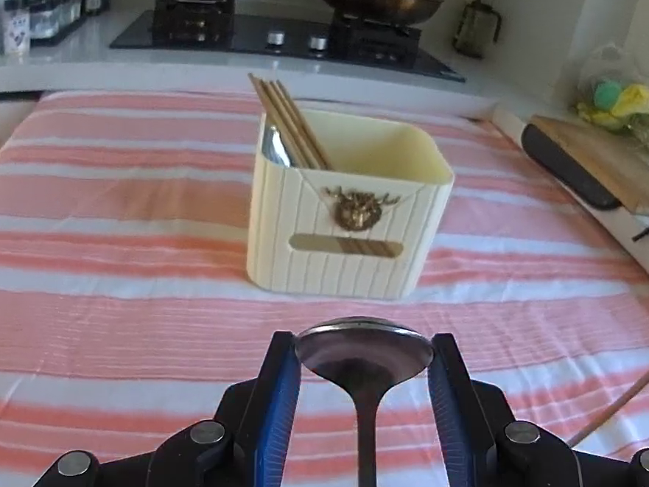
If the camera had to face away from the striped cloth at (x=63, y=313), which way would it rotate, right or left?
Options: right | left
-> right
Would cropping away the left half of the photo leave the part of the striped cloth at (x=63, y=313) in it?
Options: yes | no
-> no
